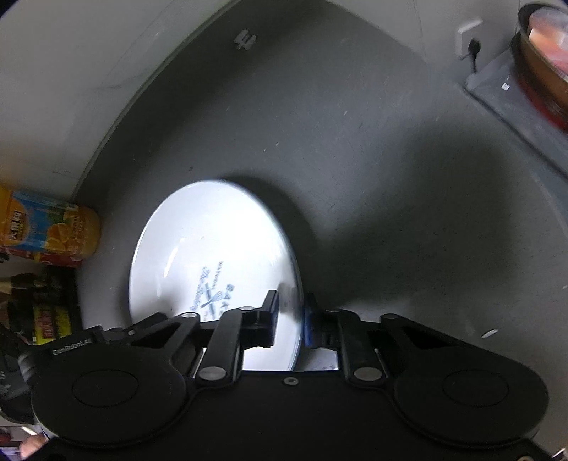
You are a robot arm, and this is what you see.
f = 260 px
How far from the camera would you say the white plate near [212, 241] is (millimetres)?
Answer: approximately 185 mm
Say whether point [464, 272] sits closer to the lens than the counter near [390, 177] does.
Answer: yes
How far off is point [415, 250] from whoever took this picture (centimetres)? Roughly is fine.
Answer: approximately 15 cm
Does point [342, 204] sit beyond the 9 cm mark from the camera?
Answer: yes
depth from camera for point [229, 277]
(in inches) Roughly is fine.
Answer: approximately 7 in
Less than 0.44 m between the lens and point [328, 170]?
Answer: yes
